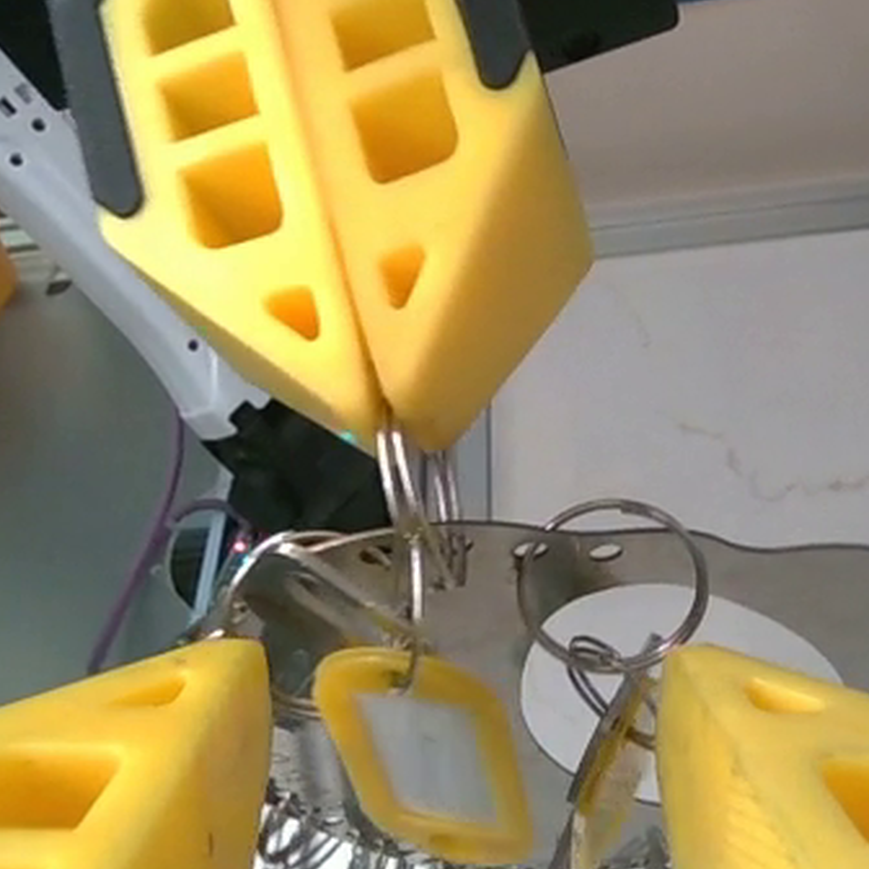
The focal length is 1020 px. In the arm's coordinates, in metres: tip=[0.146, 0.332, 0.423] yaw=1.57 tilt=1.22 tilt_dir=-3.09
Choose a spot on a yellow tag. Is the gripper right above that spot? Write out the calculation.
Yellow tag: pixel (420, 753)
Where the gripper would land: below the picture
Offset right in the picture ≈ -0.009 m
Offset up in the picture ≈ 0.005 m
Picture right, in the arm's axes = (cos(yaw), sin(yaw)) = (cos(1.57), sin(1.57)) = (0.001, 1.000)
Picture up, in the arm's axes = (-sin(yaw), cos(yaw)) = (-1.000, 0.001)
Move = offset right × picture right + offset up × picture up = -0.009 × (0.001, 1.000) + 0.005 × (-1.000, 0.001) = (-0.005, -0.009) m
Target = tip + move = (0.146, 0.332) + (-0.005, -0.009) = (0.141, 0.323) m
Distance to move = √((-0.005)² + (-0.009)²) = 0.010 m
Lined up (within 0.02 m)? 0.010 < 0.02, so yes
